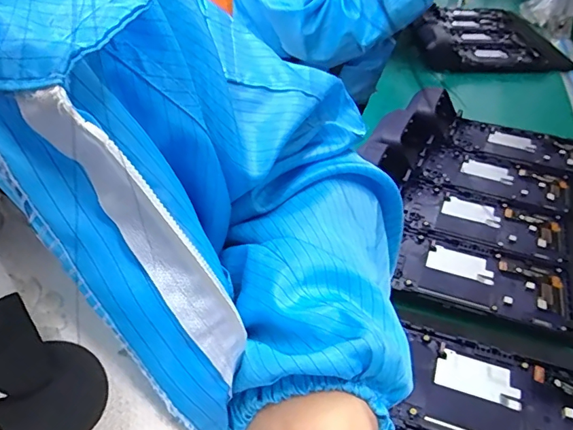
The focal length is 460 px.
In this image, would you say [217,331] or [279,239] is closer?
[217,331]

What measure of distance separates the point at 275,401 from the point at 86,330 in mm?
81

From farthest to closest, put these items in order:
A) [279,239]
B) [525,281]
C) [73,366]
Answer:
[525,281]
[279,239]
[73,366]

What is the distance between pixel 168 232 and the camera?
0.138 meters

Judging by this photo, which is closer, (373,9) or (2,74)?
(2,74)

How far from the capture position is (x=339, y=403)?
0.603 feet

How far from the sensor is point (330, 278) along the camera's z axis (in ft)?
0.732

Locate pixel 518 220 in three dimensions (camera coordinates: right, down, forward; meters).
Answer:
(0.232, 0.006, 0.456)

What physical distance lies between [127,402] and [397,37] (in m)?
1.011

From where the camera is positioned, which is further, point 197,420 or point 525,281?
point 525,281

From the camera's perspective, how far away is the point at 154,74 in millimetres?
196

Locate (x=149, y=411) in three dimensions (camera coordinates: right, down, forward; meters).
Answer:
(-0.048, 0.070, 0.166)

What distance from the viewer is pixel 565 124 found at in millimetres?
661

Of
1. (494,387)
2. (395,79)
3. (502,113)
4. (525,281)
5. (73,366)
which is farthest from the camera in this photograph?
(395,79)

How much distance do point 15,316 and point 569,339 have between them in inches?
14.49

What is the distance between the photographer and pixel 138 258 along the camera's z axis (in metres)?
0.142

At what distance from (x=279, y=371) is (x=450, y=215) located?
13.40 inches

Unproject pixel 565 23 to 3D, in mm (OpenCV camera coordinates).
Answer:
(557, -382, 908)

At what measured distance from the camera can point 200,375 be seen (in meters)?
0.163

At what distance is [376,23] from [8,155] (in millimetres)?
716

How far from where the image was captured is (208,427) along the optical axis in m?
0.180

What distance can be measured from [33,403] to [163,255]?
60 mm

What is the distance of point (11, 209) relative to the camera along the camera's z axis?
0.493 ft
